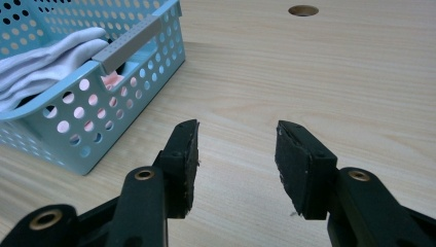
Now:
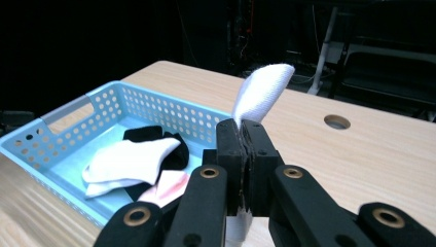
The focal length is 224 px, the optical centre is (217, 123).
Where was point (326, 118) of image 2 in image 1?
[291, 9]
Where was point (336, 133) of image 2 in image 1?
[302, 20]
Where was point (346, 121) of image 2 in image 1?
[313, 9]
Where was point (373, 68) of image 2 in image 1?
out of view
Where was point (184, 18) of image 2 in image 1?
out of view
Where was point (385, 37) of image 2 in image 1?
out of view
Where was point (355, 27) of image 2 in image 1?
out of view
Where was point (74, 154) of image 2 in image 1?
out of view
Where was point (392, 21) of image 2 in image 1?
out of view
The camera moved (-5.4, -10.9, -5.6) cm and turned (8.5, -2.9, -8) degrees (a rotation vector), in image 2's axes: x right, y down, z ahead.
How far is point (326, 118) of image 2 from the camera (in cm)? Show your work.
In image 1: (291, 9)
Lens distortion: small
Without the rotation = (291, 9) rotated by (-8.5, 2.9, 8) degrees = (311, 58)
Shift in y = 58 - 118 = -60 px
Pixels from centre = 58 - 123 = -65 px
Depth = (focal length * move down - pixels from centre * move ahead) / shift = (224 * (-10.9) - (-65) * (-5.6)) / (-60) = (-2441.6 - 364) / (-60) = -2805.6 / (-60) = 46.8 cm
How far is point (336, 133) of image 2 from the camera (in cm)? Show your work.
In image 1: (302, 20)
Lens distortion: small
Without the rotation = (302, 20) rotated by (-8.5, 2.9, 8) degrees = (321, 69)
Shift in y = 69 - 133 = -64 px
Pixels from centre = 69 - 123 = -54 px
Depth = (focal length * move down - pixels from centre * move ahead) / shift = (224 * (-10.9) - (-54) * (-5.6)) / (-64) = (-2441.6 - 302.4) / (-64) = -2744 / (-64) = 42.9 cm
